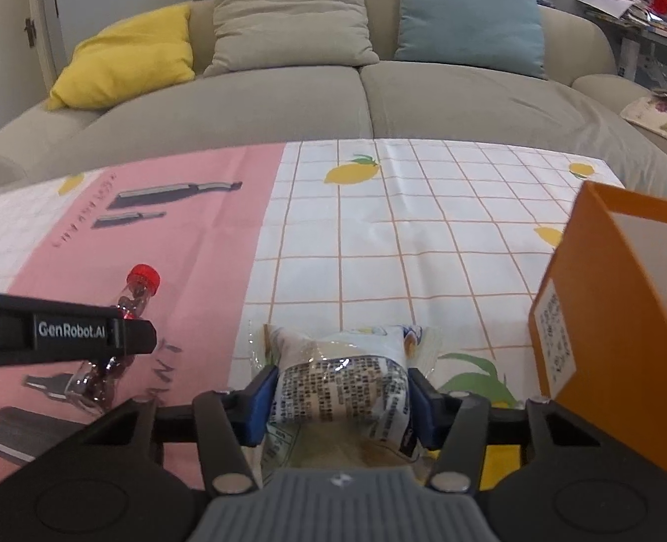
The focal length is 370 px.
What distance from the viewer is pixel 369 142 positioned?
48.3 centimetres

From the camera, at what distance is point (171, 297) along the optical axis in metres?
0.276

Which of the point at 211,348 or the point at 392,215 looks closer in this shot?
the point at 211,348

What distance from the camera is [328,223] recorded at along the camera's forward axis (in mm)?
340

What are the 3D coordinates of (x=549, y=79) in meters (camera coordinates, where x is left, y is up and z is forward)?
(-0.717, 0.655, 0.975)

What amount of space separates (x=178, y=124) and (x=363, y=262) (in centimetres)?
49.8

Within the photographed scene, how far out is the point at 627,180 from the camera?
0.531m

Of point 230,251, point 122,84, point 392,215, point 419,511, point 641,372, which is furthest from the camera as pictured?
point 122,84

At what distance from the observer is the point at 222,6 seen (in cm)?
85.1

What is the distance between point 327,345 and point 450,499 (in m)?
0.086

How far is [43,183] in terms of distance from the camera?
0.506 metres

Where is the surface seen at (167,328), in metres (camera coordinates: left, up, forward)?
(0.122, -0.041, 0.252)

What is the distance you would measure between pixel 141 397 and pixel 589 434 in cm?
23.7

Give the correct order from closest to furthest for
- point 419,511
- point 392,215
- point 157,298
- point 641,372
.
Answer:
point 419,511 < point 641,372 < point 157,298 < point 392,215

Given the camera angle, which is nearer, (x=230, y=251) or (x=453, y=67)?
(x=230, y=251)

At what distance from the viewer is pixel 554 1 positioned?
0.955m

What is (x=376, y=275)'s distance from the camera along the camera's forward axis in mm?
285

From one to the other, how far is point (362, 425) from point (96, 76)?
109.6cm

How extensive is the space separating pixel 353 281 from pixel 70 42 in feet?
5.611

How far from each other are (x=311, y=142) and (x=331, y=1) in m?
0.669

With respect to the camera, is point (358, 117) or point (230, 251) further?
point (358, 117)

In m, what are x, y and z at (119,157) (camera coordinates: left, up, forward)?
(0.359, 0.194, 0.533)

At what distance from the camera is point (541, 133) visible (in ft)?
1.760
